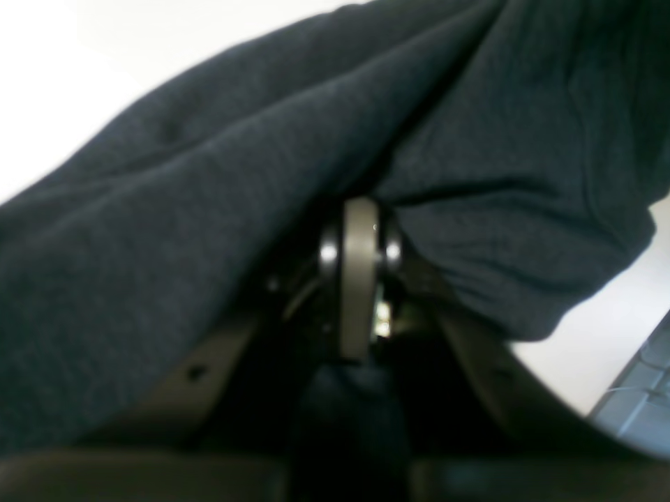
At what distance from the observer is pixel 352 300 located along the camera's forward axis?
0.309 ft

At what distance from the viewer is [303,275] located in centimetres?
9.3

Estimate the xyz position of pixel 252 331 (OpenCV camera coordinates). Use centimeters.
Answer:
(-1.6, 1.6, 7.4)

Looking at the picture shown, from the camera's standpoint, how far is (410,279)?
9.0 cm

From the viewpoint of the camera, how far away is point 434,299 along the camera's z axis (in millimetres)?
83

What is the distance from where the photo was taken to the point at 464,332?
0.073 meters

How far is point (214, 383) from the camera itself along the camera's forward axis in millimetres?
62

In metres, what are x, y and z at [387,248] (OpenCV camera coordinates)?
(0.013, -0.001, 0.095)

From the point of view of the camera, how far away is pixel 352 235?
3.59 inches

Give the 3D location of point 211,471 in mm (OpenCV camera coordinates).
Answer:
(-13, 23, 39)

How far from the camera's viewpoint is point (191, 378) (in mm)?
63

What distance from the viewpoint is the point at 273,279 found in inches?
3.57
